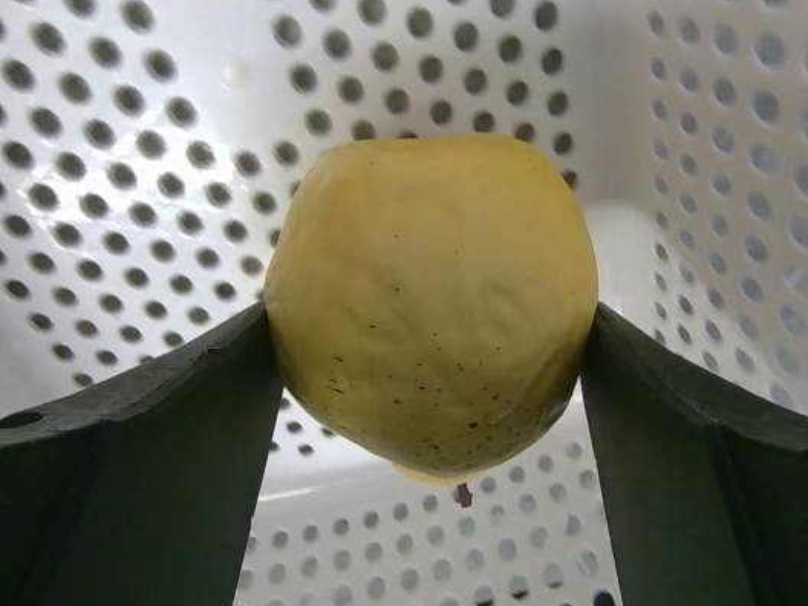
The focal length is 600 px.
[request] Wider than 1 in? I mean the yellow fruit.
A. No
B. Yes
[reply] B
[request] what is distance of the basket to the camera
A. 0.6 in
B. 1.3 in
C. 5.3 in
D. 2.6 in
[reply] C
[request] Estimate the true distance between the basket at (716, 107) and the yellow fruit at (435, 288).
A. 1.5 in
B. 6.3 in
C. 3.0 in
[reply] C
